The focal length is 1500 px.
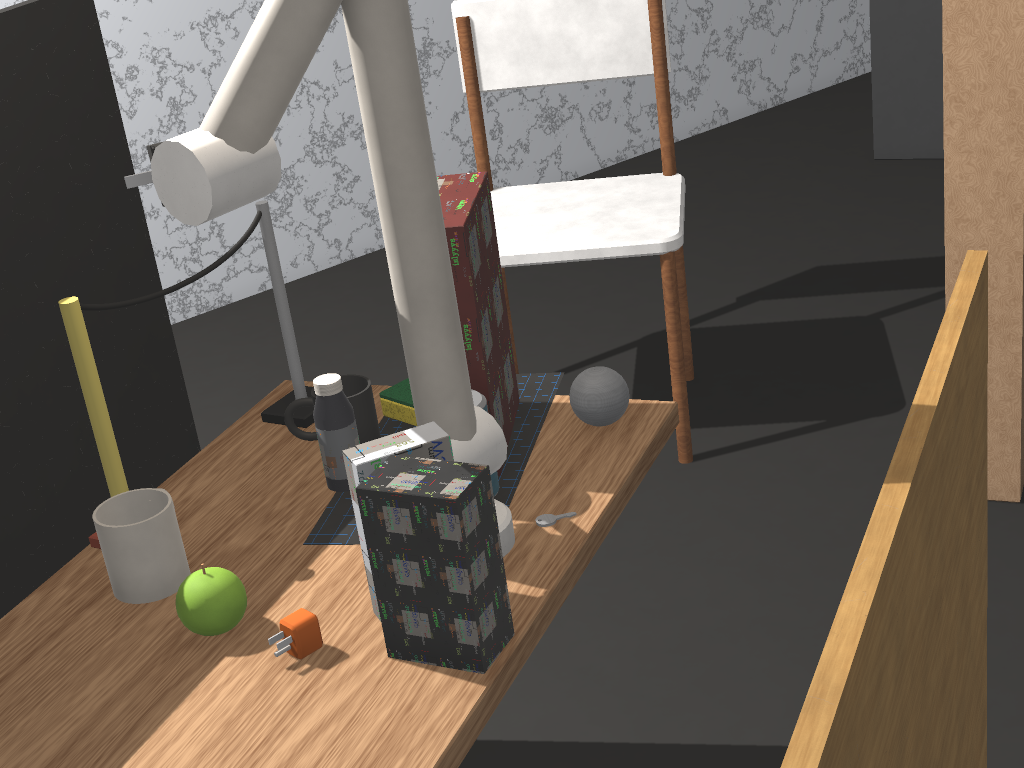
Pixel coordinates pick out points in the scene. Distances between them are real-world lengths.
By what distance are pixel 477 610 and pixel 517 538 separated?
23.2cm

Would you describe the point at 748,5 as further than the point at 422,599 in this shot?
Yes

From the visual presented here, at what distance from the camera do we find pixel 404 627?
1309mm

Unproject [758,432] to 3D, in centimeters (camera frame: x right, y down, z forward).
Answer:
(48.8, 9.6, 297.5)

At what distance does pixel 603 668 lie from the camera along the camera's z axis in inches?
91.33

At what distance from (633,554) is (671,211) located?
2.198 ft

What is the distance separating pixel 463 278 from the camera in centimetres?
152.9

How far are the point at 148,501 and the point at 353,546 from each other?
211mm

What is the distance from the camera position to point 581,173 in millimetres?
4723

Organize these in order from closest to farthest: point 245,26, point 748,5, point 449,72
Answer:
point 245,26 → point 449,72 → point 748,5

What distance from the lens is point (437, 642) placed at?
129.9 cm

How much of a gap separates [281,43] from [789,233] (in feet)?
9.618

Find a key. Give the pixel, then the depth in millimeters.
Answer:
(551, 519), 1516 millimeters

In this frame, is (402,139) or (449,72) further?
(449,72)

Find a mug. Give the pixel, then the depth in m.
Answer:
(143,546), 1.451 m

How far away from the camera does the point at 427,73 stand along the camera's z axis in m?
4.271

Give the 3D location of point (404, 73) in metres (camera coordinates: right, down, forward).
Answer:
(-0.092, -0.264, 1.278)

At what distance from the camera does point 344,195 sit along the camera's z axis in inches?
165.45

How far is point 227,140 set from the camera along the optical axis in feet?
4.033
